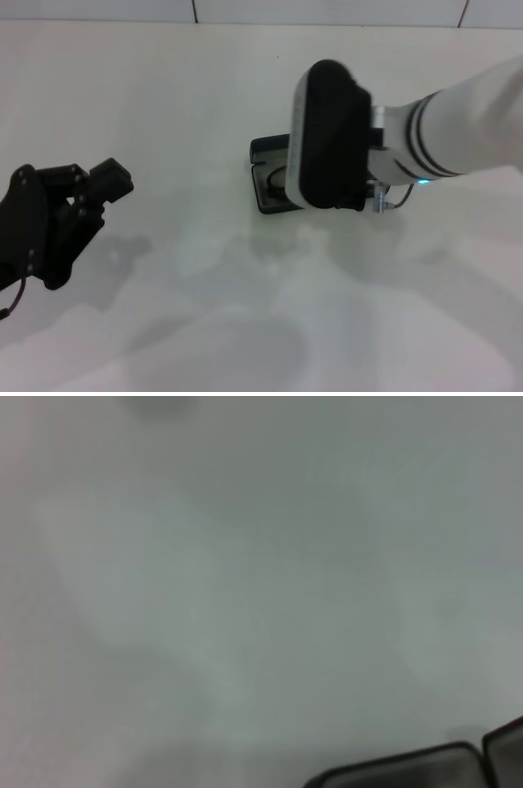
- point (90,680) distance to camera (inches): 9.7
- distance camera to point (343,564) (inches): 12.1
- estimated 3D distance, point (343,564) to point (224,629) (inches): 2.4
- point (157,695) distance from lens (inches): 10.0
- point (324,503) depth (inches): 12.3
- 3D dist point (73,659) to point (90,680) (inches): 0.3
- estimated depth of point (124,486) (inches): 10.9
